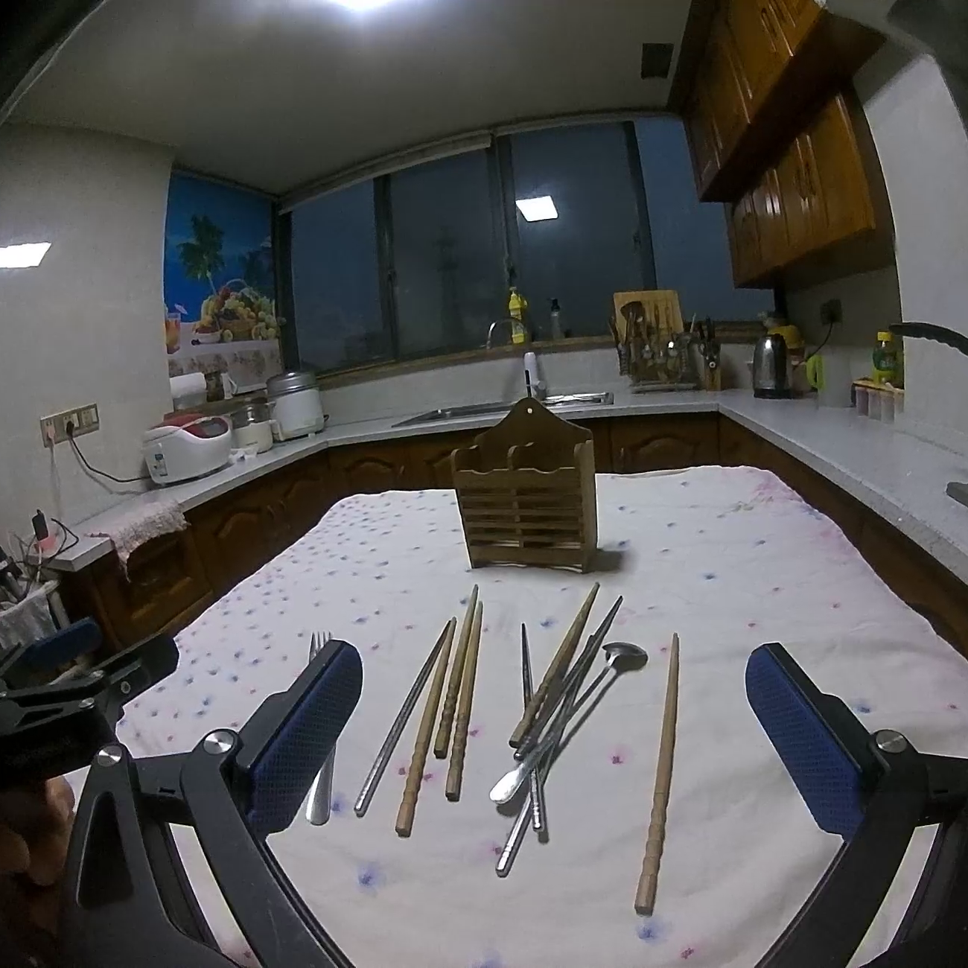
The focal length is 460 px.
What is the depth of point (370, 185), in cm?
190.8
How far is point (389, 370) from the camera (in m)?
2.050
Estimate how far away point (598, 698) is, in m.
0.306
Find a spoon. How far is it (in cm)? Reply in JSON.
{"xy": [623, 657], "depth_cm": 34.7}
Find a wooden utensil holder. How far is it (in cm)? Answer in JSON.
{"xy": [524, 482], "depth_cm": 48.6}
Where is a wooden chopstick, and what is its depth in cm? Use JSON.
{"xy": [652, 845], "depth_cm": 18.4}
